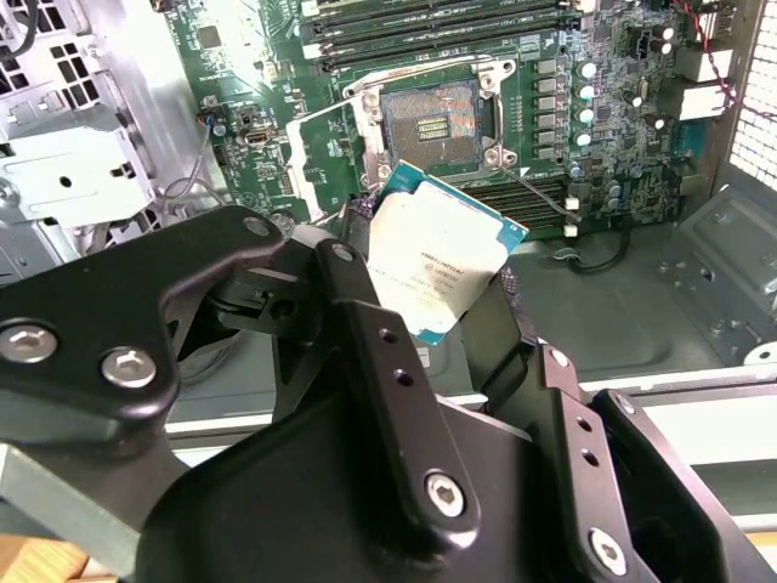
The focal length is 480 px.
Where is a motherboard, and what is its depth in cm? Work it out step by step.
Pixel: (511, 97)
Edges: (215, 119), (707, 119)
Apparent span = 707 − 215 = 492 px
Physical span ≈ 30.0 cm
Depth = focal length × physical span ÷ apparent span = 480 × 30.0 ÷ 492 = 29.3 cm
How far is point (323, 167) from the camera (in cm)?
31.8
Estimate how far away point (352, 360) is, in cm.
8.3
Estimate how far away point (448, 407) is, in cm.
8.8
